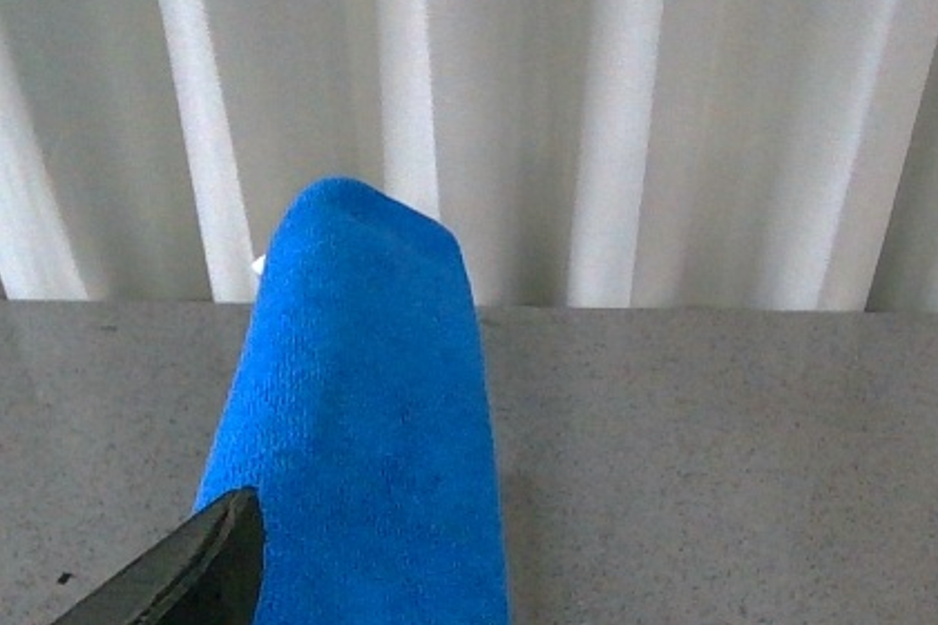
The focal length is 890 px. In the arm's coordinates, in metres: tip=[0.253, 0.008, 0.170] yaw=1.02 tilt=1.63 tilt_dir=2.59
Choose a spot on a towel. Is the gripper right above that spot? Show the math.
Towel: at (360, 530)
Spot straight below the gripper: below the picture
Offset right in the picture ~ -0.055 m
Offset up in the picture ~ 0.121 m
Picture right, in the arm's axes = (cos(yaw), sin(yaw)) = (cos(1.02), sin(1.02)) = (0.523, 0.852)
Picture up, in the arm's axes = (-sin(yaw), cos(yaw)) = (-0.852, 0.523)
Move = offset right * picture right + offset up * picture up = -0.055 * (0.523, 0.852) + 0.121 * (-0.852, 0.523) = (-0.132, 0.016) m
Target = tip + move = (0.253, 0.008) + (-0.132, 0.016) = (0.121, 0.024) m
Length of the move = sqrt((-0.132)**2 + 0.016**2) = 0.133 m
Lined up (within 0.02 m)? 0.133 >= 0.02, so no
